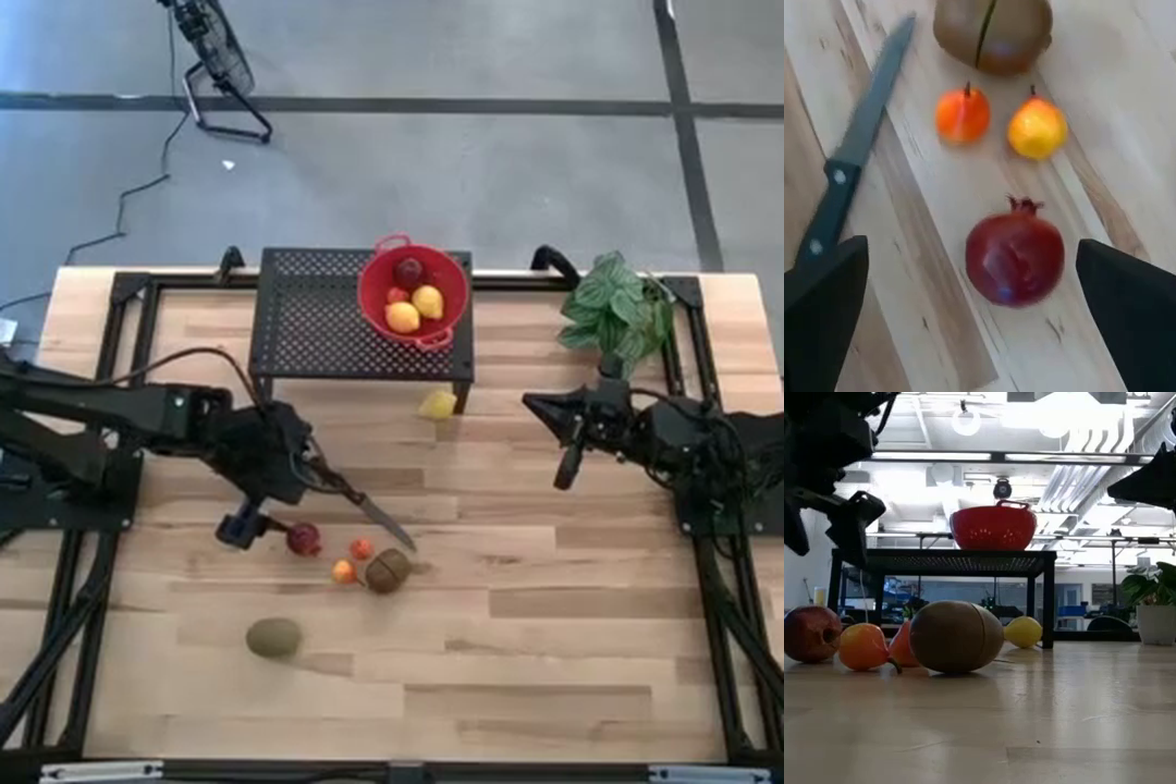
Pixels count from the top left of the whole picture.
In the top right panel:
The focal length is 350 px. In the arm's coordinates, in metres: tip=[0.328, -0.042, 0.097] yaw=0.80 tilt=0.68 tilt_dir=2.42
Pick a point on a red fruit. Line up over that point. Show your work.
Red fruit: pixel (1014, 258)
Spot straight below the gripper: (971, 281)
Offset right in the picture ≈ 0.019 m
Offset up in the picture ≈ 0.008 m
Picture right, in the arm's axes = (cos(yaw), sin(yaw)) = (cos(0.80), sin(0.80)) = (0.697, 0.717)
Picture up, in the arm's axes = (-sin(yaw), cos(yaw)) = (-0.717, 0.697)
Move = offset right × picture right + offset up × picture up = 0.019 × (0.697, 0.717) + 0.008 × (-0.717, 0.697) = (0.008, 0.019) m
Goal = tip + move = (0.328, -0.042) + (0.008, 0.019) = (0.336, -0.023) m
Length of the move = √(0.008² + 0.019²) = 0.021 m
Lined up already (within 0.02 m)? 0.021 ≥ 0.02, so no
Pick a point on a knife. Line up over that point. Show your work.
Knife: pixel (852, 156)
Spot straight below the gripper: (971, 281)
Offset right in the picture ≈ -0.066 m
Offset up in the picture ≈ 0.071 m
Picture right, in the arm's axes = (cos(yaw), sin(yaw)) = (cos(0.80), sin(0.80)) = (0.697, 0.717)
Picture up, in the arm's axes = (-sin(yaw), cos(yaw)) = (-0.717, 0.697)
Move = offset right × picture right + offset up × picture up = -0.066 × (0.697, 0.717) + 0.071 × (-0.717, 0.697) = (-0.097, 0.002) m
Goal = tip + move = (0.328, -0.042) + (-0.097, 0.002) = (0.231, -0.040) m
Length of the move = √((-0.097)² + 0.002²) = 0.097 m
Lined up already (within 0.02 m)? 0.097 ≥ 0.02, so no
